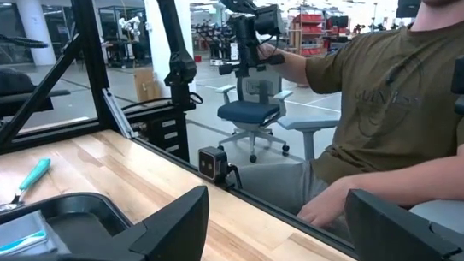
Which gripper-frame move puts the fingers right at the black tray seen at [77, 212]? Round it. 10 inches to the left, 6 inches down and 9 inches forward.
